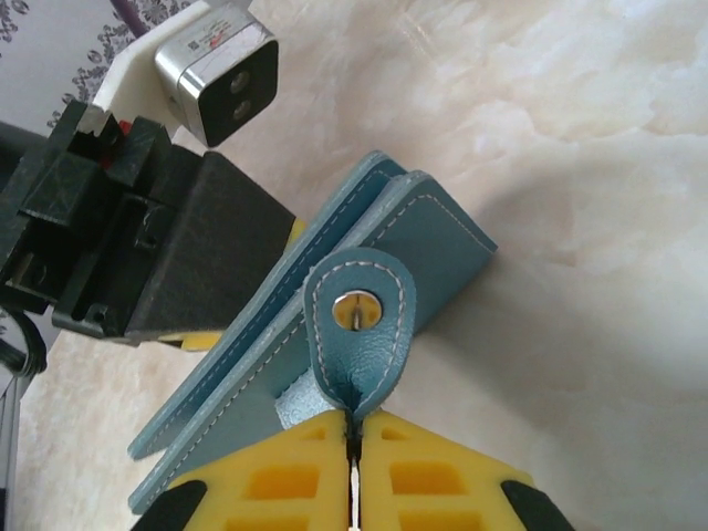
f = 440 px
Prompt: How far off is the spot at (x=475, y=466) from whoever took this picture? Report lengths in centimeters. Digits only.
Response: 6.7

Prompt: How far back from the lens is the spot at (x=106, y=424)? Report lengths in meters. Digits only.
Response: 0.301

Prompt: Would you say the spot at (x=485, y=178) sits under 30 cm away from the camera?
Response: yes

